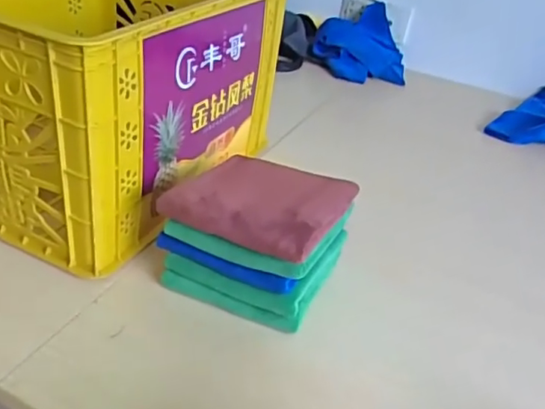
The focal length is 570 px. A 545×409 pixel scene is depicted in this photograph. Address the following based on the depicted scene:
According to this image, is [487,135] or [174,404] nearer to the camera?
[174,404]

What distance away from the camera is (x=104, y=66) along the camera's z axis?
21.46 inches

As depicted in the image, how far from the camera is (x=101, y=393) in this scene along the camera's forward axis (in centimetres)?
53.6

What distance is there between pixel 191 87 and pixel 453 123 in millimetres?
746

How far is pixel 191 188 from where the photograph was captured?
2.085 ft

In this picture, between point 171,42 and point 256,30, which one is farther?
point 256,30

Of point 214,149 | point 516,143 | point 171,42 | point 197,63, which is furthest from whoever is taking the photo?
point 516,143

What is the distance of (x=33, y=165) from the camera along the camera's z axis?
24.82 inches

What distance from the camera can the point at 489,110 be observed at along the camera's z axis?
136.4cm

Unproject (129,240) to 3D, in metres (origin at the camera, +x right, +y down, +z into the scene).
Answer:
(-0.182, 0.046, 0.716)

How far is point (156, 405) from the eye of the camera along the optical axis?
53.9cm

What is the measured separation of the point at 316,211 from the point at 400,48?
3.941 ft

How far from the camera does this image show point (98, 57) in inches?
21.02

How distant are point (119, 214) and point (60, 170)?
0.287ft

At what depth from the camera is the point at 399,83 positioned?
1.503 m

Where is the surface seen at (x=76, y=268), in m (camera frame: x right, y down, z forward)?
(-0.235, 0.077, 0.674)

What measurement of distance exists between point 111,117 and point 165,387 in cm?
28.1

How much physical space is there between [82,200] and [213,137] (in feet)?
0.841

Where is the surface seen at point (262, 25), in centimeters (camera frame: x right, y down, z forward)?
(-1.5, -28.0, 88.1)

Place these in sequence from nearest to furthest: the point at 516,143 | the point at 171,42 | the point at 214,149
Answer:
the point at 171,42
the point at 214,149
the point at 516,143

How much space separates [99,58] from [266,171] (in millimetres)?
254

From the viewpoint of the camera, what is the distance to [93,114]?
56.4cm

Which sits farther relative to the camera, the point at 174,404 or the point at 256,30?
the point at 256,30
